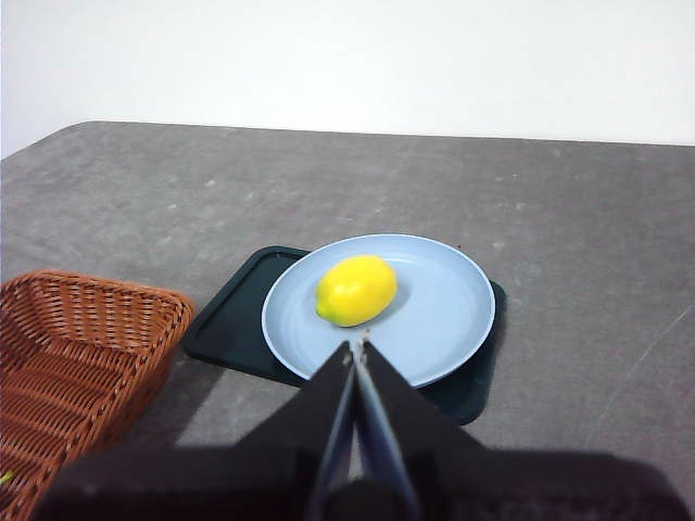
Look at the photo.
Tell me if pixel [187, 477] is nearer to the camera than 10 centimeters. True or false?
true
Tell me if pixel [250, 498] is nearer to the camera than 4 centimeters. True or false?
false
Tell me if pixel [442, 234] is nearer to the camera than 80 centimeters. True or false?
true
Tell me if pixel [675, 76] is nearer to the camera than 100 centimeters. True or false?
true
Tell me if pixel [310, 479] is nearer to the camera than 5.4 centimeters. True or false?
false
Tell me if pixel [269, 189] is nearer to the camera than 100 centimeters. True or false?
true
